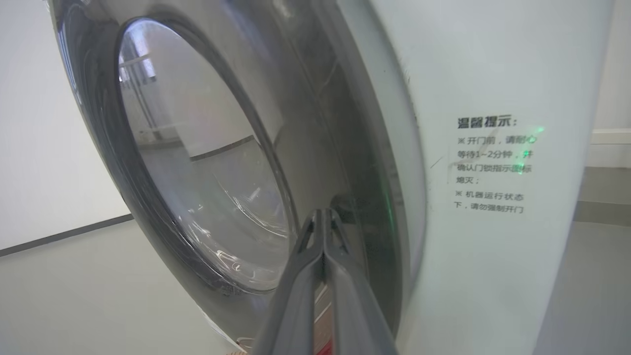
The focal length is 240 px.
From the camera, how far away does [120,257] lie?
95.8cm

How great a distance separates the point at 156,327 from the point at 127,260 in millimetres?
459

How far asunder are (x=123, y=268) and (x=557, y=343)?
126.6 cm

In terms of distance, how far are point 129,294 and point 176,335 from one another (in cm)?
29.8

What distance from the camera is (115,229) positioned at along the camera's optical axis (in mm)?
1215

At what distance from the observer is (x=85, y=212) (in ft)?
3.740

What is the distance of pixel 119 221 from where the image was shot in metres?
1.233

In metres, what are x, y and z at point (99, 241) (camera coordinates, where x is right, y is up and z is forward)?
(-1.036, -0.315, 1.121)

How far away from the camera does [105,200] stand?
1.152 meters

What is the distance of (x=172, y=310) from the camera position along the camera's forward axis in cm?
67.8

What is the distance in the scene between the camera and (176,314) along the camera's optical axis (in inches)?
26.02

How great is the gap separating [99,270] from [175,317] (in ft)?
1.768

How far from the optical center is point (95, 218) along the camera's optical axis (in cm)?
116.6

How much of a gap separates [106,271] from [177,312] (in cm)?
48.6

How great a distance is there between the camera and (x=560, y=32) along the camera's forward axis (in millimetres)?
69

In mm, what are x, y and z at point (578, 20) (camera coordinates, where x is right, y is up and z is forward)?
(80, 47, 67)

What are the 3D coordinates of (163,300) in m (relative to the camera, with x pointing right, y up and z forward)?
(-0.462, -0.380, 0.717)
